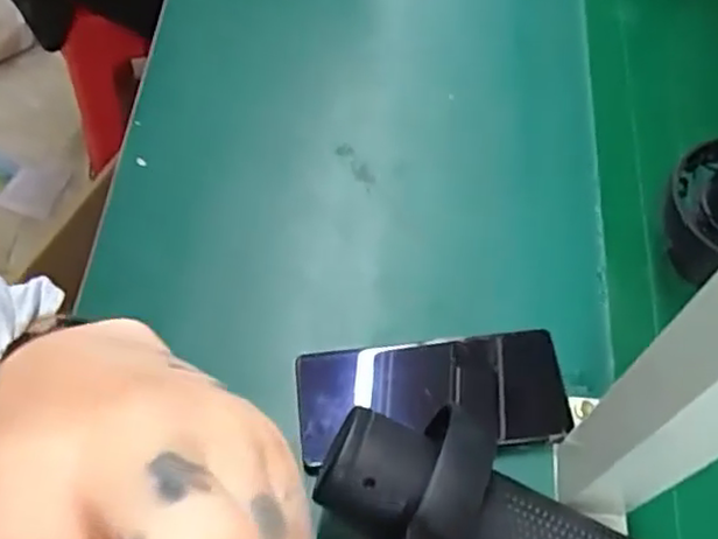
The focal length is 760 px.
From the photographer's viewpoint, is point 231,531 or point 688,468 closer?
point 231,531

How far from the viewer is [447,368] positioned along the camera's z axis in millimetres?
473

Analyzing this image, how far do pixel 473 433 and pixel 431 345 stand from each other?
0.11 m

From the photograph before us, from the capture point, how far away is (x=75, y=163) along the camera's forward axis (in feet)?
4.42

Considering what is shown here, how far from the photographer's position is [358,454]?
1.225 feet

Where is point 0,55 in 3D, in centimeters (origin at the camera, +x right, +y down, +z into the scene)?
(-65.0, -38.8, 138.7)

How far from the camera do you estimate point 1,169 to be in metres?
1.35

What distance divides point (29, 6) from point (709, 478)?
941 mm

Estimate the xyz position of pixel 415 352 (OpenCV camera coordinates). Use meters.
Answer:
(0.035, 0.052, 0.478)

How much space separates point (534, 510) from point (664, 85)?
54.0 centimetres

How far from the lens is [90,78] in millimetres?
988

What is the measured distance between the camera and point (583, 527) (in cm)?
38.2

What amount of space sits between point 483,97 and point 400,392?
0.933 feet

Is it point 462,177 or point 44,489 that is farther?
point 462,177

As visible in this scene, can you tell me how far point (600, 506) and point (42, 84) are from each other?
4.271ft

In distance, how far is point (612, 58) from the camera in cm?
76.1

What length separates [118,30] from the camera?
948 millimetres

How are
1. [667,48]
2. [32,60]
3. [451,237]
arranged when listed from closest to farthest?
1. [451,237]
2. [667,48]
3. [32,60]

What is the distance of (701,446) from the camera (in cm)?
31.9

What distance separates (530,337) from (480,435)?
0.12 m

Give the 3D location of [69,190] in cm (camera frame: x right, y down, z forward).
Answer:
(-51.1, -13.9, 134.9)

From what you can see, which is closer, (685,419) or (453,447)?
(685,419)

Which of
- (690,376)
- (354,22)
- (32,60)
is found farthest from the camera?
(32,60)
